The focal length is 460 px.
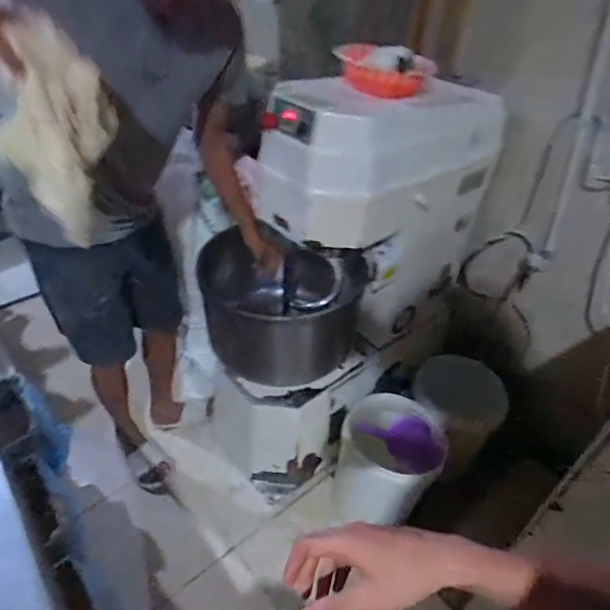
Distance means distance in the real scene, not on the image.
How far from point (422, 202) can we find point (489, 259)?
0.40 m

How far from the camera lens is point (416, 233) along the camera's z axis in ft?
4.25

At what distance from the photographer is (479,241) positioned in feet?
4.93

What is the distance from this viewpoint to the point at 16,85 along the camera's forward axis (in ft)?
1.92

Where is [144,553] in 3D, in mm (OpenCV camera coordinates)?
(-479, 742, 1381)

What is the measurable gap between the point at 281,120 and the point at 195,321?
31.16 inches

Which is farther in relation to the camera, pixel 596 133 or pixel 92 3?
pixel 596 133

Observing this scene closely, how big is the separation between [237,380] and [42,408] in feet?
1.89

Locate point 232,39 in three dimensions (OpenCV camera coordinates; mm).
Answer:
(-133, -487, 847)

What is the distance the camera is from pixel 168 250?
4.326 feet

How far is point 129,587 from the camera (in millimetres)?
1288

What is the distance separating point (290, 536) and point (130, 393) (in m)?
0.70

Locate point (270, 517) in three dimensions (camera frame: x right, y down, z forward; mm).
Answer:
(-115, 706, 1535)

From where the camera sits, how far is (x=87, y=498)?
140.8cm

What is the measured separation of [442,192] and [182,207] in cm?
77.8

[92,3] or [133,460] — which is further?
[133,460]

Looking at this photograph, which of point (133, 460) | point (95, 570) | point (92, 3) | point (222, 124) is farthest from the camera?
point (133, 460)

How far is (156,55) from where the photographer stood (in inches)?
35.57

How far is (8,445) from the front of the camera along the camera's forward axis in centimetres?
108.6

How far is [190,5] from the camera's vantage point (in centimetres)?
75.1

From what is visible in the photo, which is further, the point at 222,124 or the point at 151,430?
the point at 151,430

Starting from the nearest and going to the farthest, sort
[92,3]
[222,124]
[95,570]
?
[92,3], [222,124], [95,570]

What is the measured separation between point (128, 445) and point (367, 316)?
92.1 centimetres
